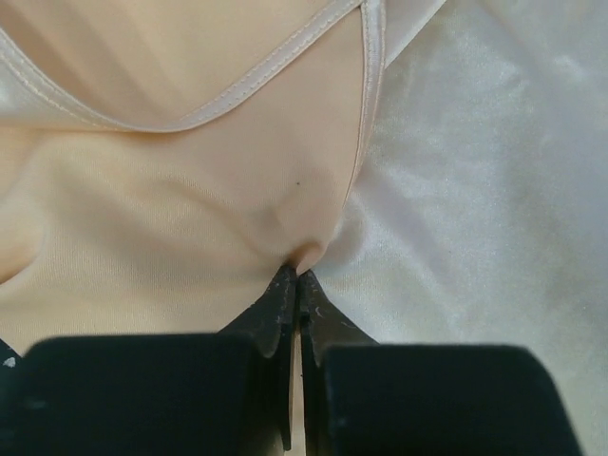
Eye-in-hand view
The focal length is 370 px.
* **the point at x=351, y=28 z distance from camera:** 140 millimetres
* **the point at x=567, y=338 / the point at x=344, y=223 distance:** 107 millimetres
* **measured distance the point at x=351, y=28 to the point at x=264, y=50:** 34 millimetres
